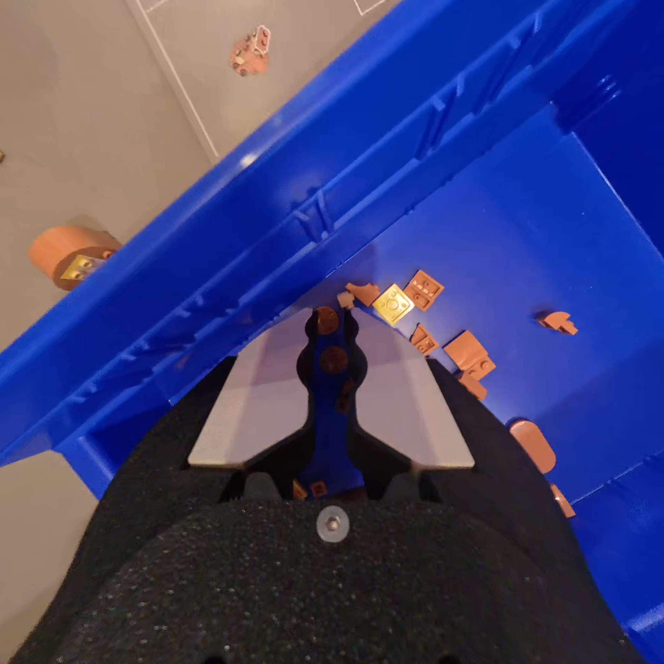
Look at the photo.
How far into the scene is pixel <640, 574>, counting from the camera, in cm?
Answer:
roughly 11.9 centimetres
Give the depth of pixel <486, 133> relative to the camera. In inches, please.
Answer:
roughly 4.7 inches
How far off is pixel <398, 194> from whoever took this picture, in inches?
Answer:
roughly 4.5 inches
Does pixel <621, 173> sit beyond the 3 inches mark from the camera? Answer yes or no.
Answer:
yes
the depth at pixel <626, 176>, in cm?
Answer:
roughly 13.2 centimetres
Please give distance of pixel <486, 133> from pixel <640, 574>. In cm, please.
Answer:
roughly 19.9 centimetres
